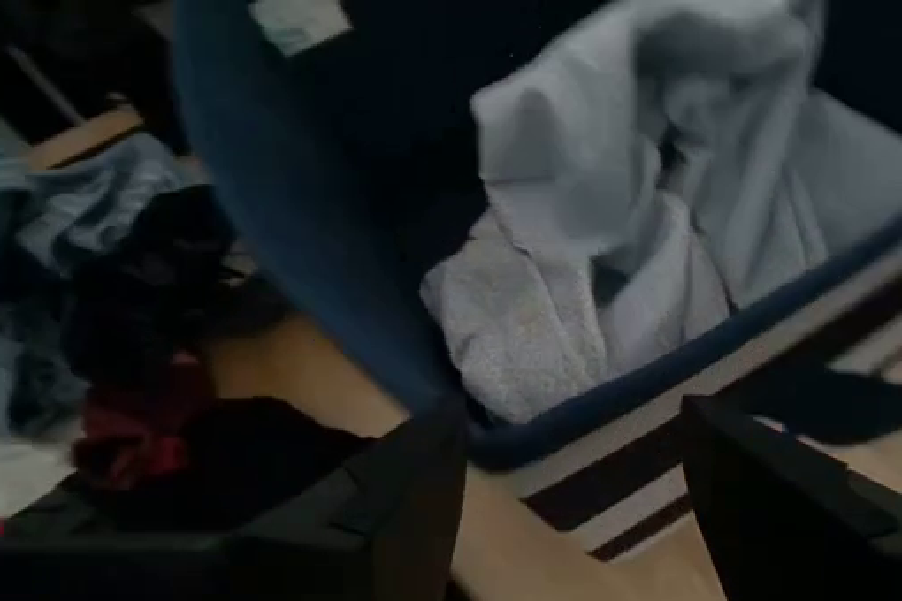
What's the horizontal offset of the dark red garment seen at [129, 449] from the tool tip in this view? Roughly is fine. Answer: 25 cm left
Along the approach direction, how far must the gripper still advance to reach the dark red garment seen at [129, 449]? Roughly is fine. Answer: approx. 20 cm
